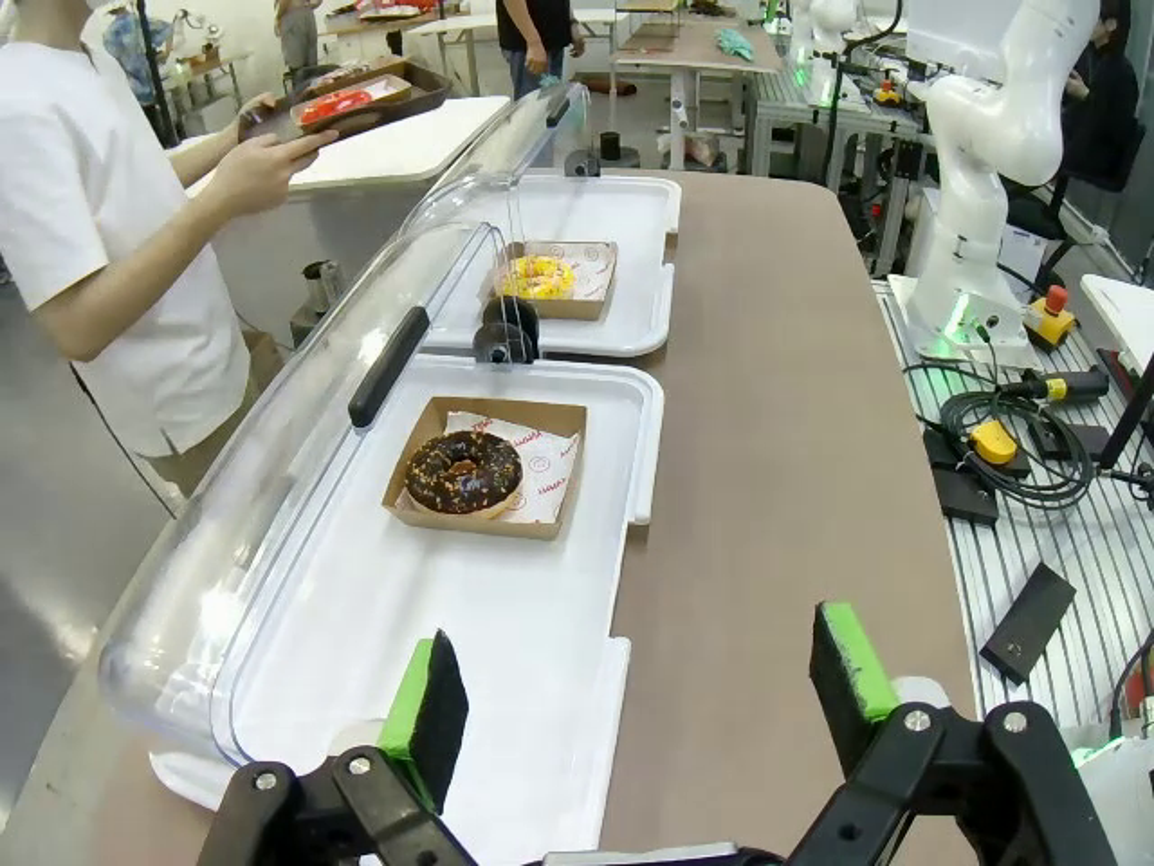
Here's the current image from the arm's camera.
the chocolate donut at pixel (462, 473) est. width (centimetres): 9.3
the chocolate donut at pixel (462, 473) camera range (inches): 20.1
